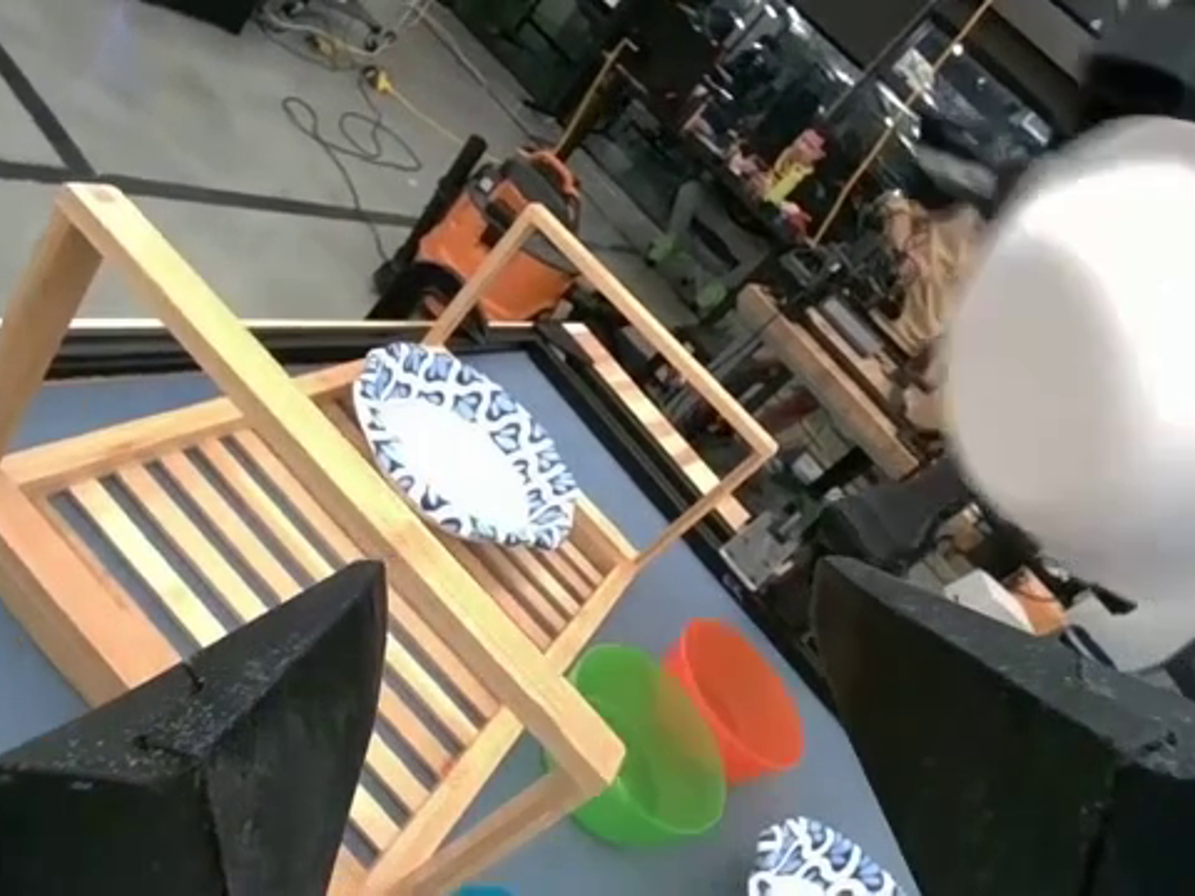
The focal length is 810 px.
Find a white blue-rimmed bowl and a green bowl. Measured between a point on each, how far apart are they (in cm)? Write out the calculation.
White blue-rimmed bowl: pixel (461, 449), depth ≈ 58.6 cm
Green bowl: pixel (633, 810), depth ≈ 44.8 cm
Gap in the image plane ≈ 22.9 cm
Depth gap = 58.6 - 44.8 = 13.8 cm
Total distance = sqrt(gap in the image plane^2 + depth gap^2) = sqrt(22.9^2 + 13.8^2) = 26.7 cm
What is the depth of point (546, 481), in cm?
61.4
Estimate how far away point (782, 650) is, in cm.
76.7
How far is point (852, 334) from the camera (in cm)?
258.5
